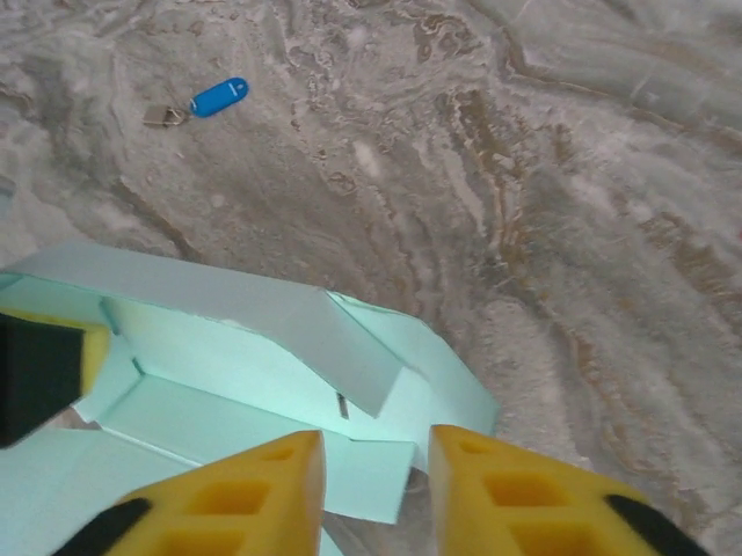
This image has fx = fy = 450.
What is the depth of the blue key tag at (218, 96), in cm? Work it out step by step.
True size ≈ 4.9 cm
Edge pixels: (191, 111), (246, 83)
Size in the image = √((246 − 191)² + (111 − 83)²) = 62 px
Depth = focal length × true size / size in the image = 450 × 4.9 / 62 = 35.6 cm
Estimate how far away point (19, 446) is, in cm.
24.4
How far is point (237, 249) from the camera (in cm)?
32.3
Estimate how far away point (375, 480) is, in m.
0.206
